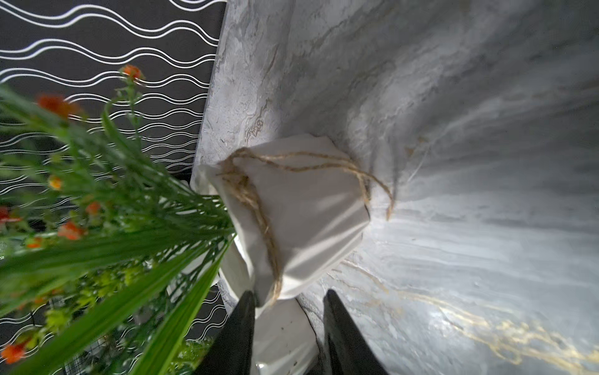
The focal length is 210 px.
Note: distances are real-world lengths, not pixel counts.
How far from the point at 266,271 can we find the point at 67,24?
0.286m

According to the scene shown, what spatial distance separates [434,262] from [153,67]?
34.9 cm

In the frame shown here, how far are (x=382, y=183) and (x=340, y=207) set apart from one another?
2.8 centimetres

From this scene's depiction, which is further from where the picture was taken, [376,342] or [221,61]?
[221,61]

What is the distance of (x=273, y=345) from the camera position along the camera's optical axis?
20.6cm

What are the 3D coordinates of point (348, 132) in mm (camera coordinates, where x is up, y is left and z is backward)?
(29, -34, -124)

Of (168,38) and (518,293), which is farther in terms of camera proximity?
(168,38)

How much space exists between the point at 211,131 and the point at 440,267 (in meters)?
0.316

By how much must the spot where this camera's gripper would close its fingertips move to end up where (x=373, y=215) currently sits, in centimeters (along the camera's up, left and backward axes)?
(3.3, -4.9, -3.0)

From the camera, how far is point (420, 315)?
4.61 inches

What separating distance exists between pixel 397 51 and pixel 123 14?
10.22 inches

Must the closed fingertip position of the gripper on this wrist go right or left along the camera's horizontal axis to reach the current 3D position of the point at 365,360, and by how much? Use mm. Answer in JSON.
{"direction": "right", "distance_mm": 20}

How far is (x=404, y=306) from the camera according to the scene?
124mm

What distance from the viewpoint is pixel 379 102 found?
10.5 cm

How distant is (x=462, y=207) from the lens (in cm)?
8.8

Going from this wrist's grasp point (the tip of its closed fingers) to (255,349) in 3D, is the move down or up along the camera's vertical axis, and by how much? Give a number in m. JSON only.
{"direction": "down", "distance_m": 0.101}

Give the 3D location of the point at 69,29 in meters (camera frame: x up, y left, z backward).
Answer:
(0.138, 0.213, -0.201)

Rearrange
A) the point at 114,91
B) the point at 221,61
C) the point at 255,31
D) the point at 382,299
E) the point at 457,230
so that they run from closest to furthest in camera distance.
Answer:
the point at 457,230
the point at 382,299
the point at 255,31
the point at 221,61
the point at 114,91

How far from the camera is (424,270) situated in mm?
109

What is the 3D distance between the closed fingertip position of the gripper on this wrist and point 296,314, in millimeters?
156

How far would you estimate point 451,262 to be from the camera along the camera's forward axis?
0.097 metres

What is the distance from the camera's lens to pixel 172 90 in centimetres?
31.9

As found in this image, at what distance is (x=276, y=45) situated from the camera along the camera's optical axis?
0.514ft

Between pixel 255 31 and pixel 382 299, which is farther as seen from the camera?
pixel 255 31

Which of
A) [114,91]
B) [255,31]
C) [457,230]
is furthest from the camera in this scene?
[114,91]

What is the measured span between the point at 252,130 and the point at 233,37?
8.3cm

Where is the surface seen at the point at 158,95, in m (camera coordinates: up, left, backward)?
(0.124, 0.201, -0.317)
